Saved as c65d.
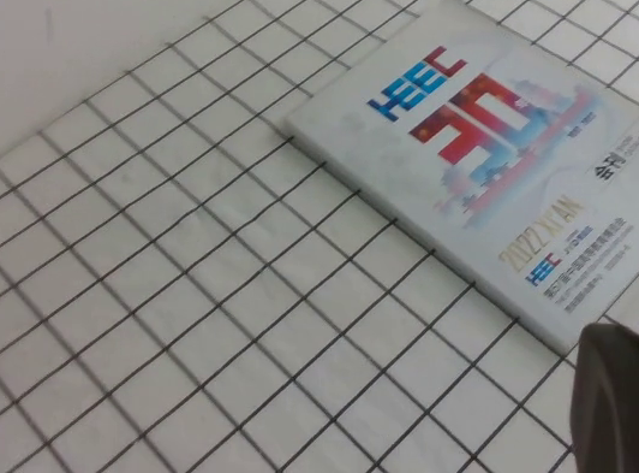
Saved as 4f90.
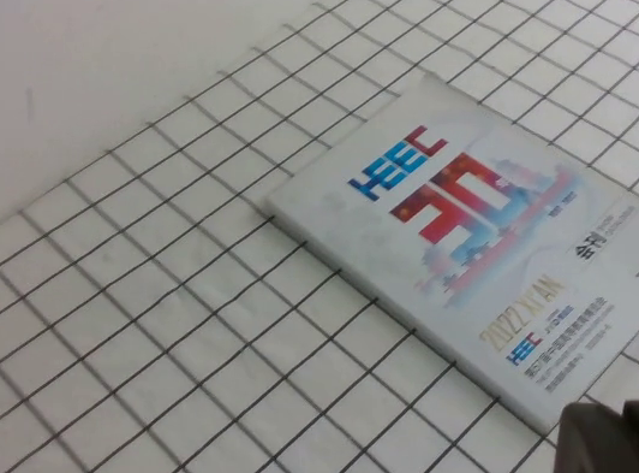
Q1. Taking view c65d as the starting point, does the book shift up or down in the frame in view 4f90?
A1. Down.

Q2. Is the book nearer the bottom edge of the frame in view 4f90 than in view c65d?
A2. Yes.

